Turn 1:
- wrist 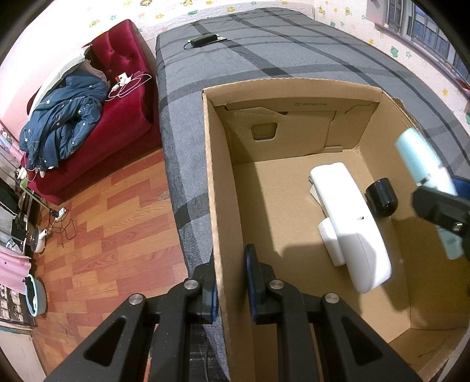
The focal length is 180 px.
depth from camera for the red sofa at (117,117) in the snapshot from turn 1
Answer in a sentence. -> The red sofa at (117,117) in the snapshot from turn 1 lies at roughly 77 centimeters from the camera.
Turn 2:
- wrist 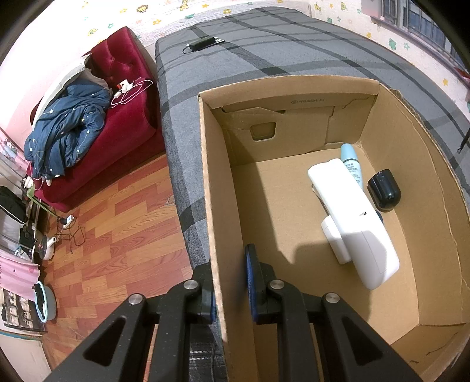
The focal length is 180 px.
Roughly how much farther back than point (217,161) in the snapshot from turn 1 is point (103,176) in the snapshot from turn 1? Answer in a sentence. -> Along the viewing axis, point (103,176) in the snapshot from turn 1 lies beyond point (217,161) in the snapshot from turn 1 by 95 centimeters.
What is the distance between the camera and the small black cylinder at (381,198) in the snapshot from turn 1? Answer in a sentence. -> Relative to the camera, the small black cylinder at (381,198) in the snapshot from turn 1 sits at a depth of 16 centimeters.
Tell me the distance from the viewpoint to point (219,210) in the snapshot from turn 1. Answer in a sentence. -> Point (219,210) in the snapshot from turn 1 is at a depth of 10 centimeters.
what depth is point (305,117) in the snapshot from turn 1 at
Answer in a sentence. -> The camera's distance to point (305,117) in the snapshot from turn 1 comes out to 17 centimeters.
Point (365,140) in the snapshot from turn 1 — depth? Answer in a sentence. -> The camera's distance to point (365,140) in the snapshot from turn 1 comes out to 20 centimeters.
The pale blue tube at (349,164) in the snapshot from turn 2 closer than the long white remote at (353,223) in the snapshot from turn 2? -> nope
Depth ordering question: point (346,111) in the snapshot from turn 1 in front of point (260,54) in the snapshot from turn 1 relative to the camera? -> yep
